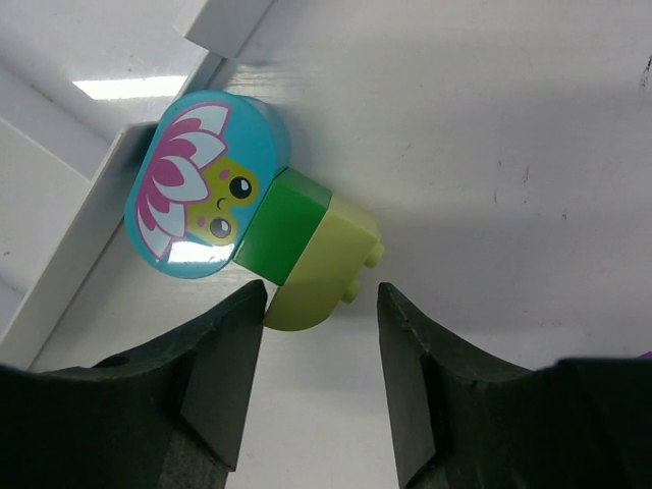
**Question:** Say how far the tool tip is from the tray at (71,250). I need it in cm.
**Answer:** 8.7

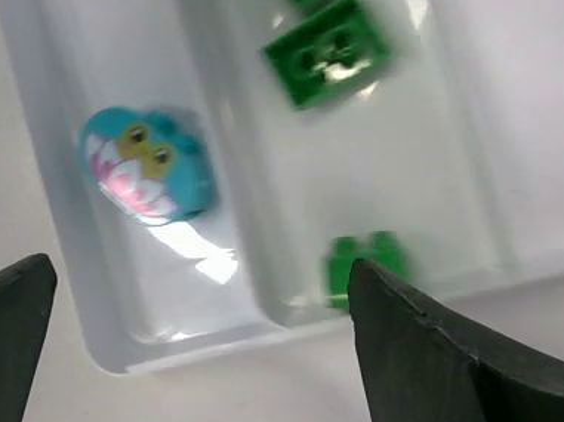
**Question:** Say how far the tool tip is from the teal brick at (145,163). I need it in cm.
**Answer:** 12.2

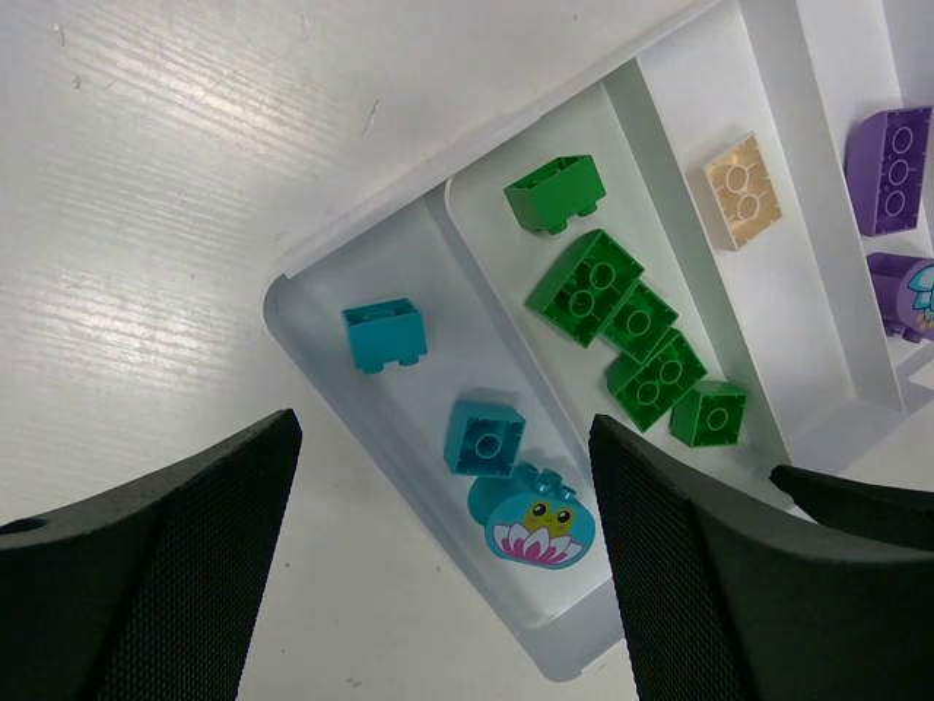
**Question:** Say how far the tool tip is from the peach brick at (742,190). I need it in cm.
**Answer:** 21.7

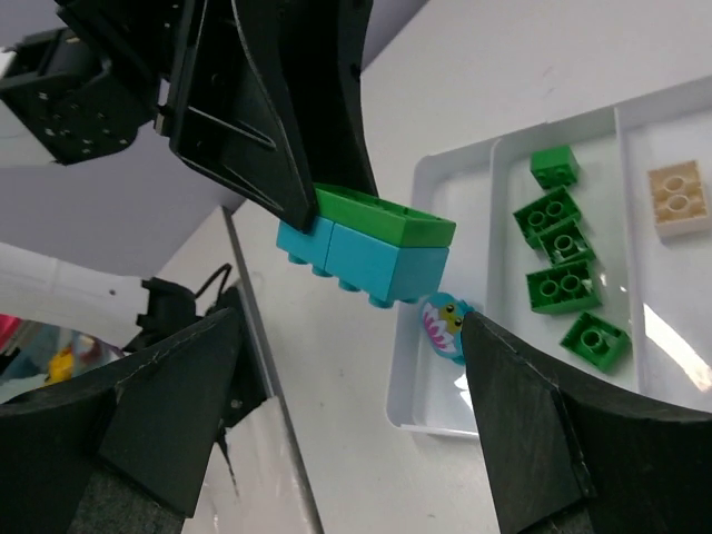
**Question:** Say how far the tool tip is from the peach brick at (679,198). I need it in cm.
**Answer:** 28.3

